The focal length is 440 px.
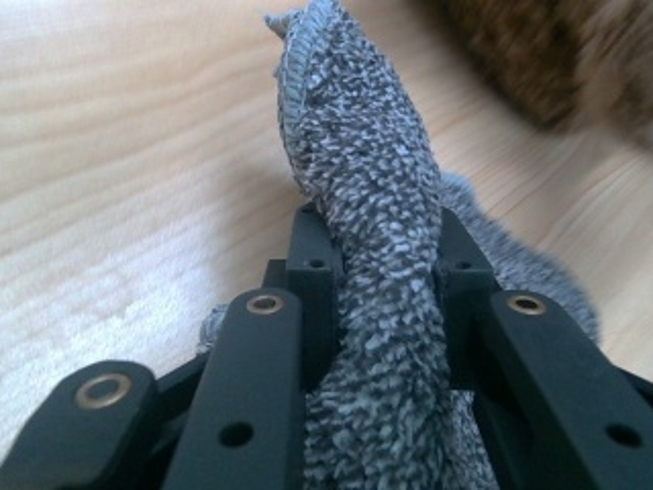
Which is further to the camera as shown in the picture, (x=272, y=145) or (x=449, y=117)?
(x=449, y=117)

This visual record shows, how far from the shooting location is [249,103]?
177 millimetres

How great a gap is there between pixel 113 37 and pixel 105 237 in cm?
8.5

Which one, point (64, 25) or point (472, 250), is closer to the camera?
point (472, 250)

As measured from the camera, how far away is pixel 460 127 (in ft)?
0.707

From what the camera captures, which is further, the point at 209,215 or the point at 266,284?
the point at 209,215

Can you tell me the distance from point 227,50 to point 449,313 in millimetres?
154

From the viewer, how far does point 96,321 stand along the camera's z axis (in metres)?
0.122

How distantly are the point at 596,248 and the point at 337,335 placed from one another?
0.179 m

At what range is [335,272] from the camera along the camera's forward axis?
0.284 feet

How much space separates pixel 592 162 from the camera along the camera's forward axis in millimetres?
241

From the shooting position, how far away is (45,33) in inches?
6.24

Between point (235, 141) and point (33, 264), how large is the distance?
7.7 cm

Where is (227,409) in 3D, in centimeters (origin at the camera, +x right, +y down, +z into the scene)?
(-1.2, 2.0, 5.4)

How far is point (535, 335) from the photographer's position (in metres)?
0.066

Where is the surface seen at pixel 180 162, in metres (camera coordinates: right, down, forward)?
(-0.050, -0.028, 0.154)

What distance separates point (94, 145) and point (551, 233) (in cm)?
19.0

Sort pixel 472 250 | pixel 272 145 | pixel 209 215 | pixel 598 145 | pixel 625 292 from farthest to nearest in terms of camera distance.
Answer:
1. pixel 598 145
2. pixel 625 292
3. pixel 272 145
4. pixel 209 215
5. pixel 472 250

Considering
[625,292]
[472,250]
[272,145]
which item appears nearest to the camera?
[472,250]

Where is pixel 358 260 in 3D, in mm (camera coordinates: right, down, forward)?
(6, 3, 87)

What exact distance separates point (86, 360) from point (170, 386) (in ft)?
0.203

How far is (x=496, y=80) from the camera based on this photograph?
24.4 centimetres

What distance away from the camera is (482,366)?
7.8 centimetres
